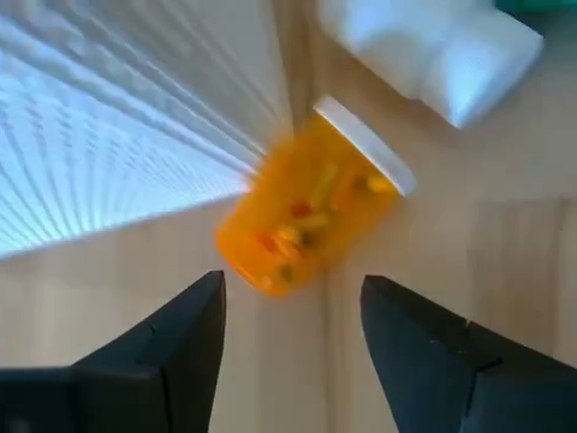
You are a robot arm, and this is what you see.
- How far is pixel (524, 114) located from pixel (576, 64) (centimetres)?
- Approximately 2.6 cm
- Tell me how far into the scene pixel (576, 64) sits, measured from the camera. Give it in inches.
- Approximately 6.4 in
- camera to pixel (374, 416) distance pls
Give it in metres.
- Approximately 0.161 m
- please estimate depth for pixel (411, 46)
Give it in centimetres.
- Approximately 15.0 cm
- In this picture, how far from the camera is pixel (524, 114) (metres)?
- Approximately 0.165 m
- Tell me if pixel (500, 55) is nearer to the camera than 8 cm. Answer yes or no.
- No
